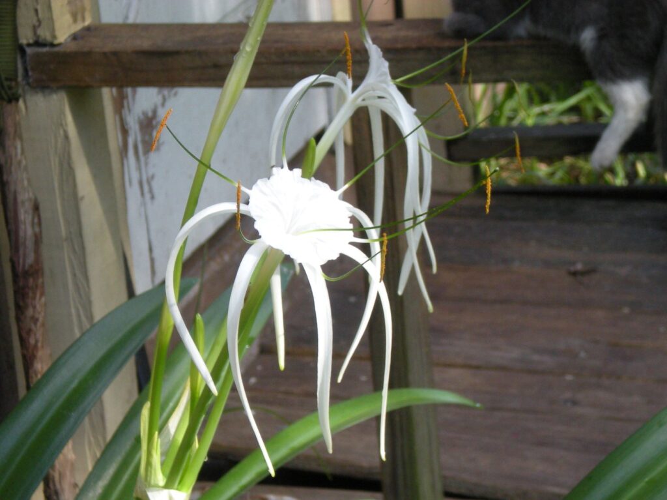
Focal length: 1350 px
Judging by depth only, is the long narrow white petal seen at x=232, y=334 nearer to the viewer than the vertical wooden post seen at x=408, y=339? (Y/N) Y
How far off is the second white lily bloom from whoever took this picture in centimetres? Roughly 70.3 centimeters from the viewpoint.
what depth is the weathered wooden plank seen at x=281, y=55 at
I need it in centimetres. That's 102.7 centimeters.
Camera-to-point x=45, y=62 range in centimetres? 108.2 centimeters or so.
